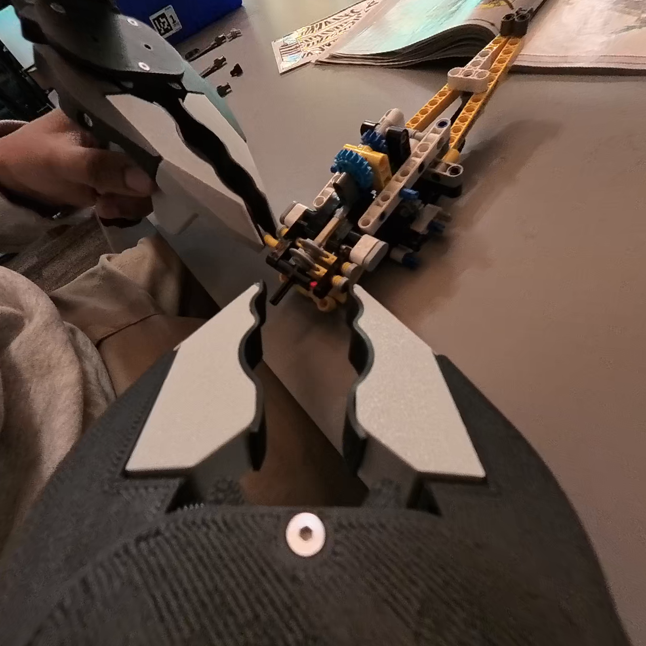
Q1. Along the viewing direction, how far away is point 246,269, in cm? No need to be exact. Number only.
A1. 22

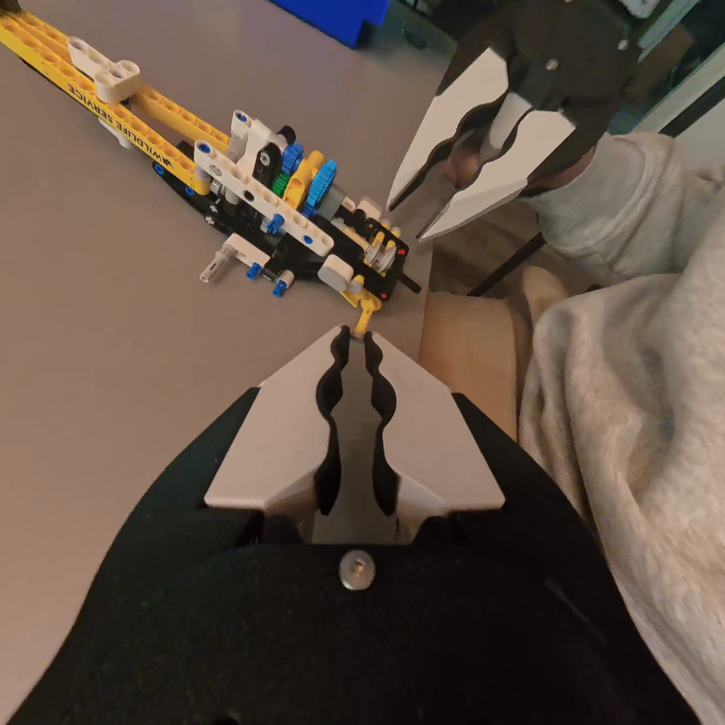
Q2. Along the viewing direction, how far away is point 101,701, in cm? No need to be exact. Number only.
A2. 4

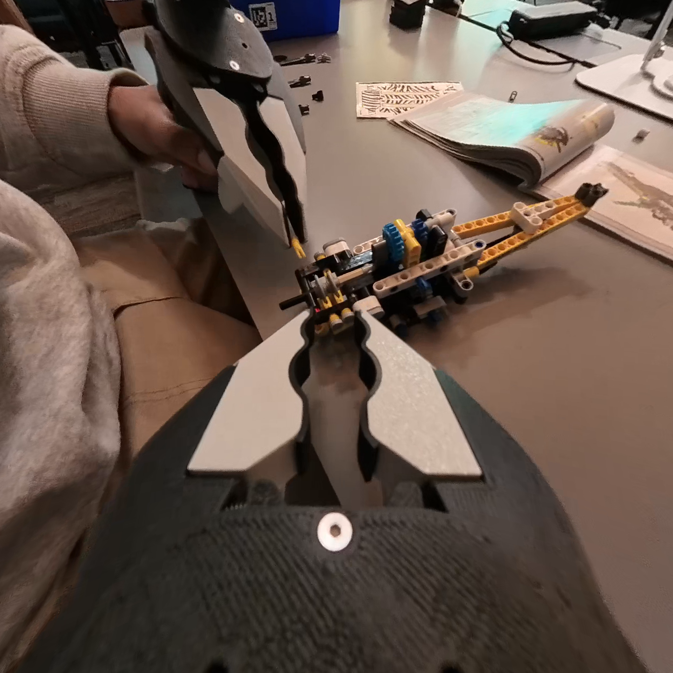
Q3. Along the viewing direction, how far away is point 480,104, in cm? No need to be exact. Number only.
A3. 35

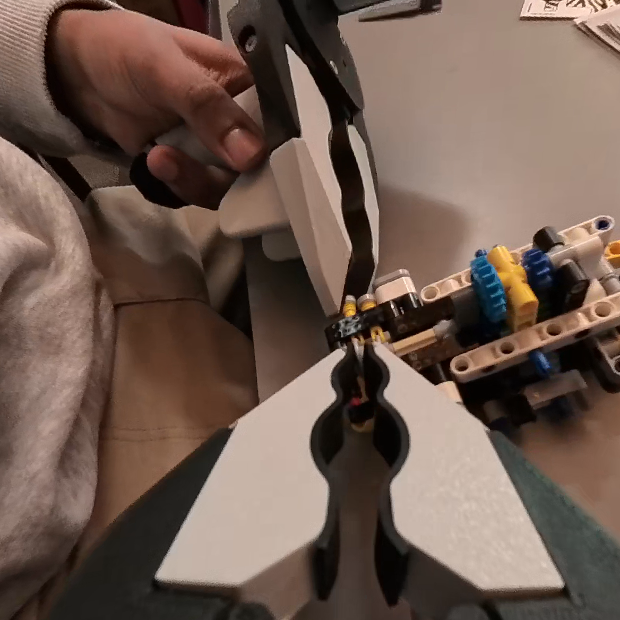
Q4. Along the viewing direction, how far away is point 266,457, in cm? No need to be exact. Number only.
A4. 8

